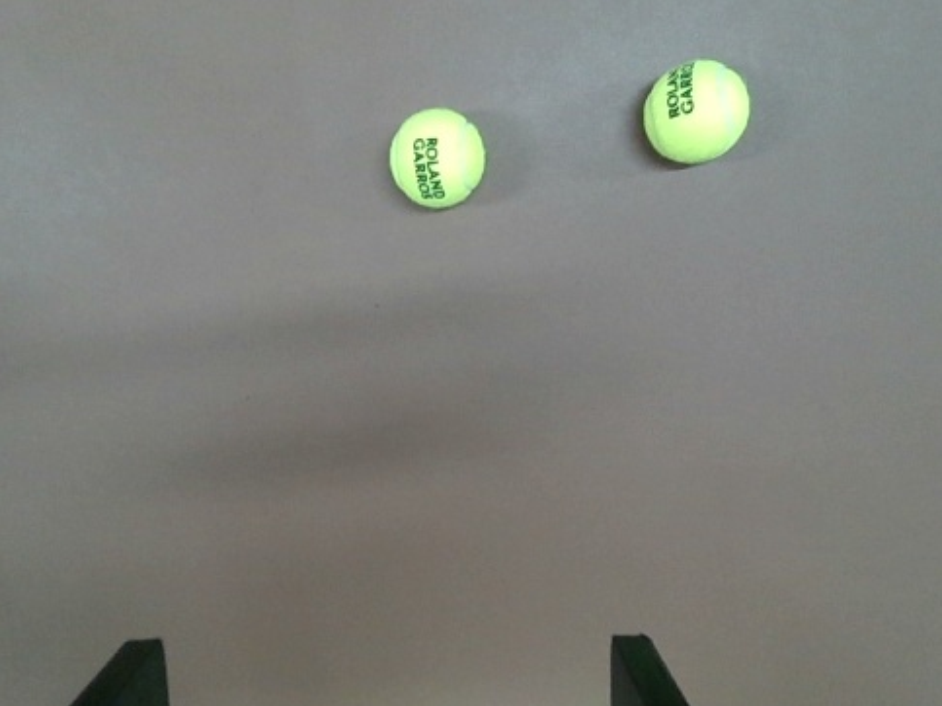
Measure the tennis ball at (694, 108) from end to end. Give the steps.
True span: about 6.5 cm
Opposite edges: (662, 77), (731, 145)
Span in pixels = sqrt((731 - 662)^2 + (145 - 77)^2) = 97 px
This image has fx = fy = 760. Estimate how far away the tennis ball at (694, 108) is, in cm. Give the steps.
Distance = focal length * true span / span in pixels = 760 * 6.5 / 97 = 50.9 cm
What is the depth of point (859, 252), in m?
0.561
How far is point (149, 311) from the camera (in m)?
0.622
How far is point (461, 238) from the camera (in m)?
0.585
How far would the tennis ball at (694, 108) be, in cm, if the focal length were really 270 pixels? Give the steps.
Distance = focal length * true span / span in pixels = 270 * 6.5 / 97 = 18.1 cm
